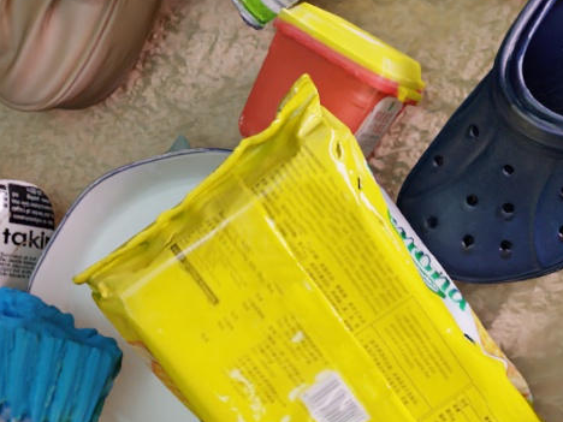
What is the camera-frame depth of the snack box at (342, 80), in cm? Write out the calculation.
Opposite edges: (269, 44), (420, 99)
Actual size across the view ≈ 8.9 cm
Size in pixels = √((420 - 269)² + (99 - 44)²) = 161 px
Focal length ≈ 1100 px
Distance = focal length × actual size / size in pixels = 1100 × 8.9 / 161 = 60.8 cm
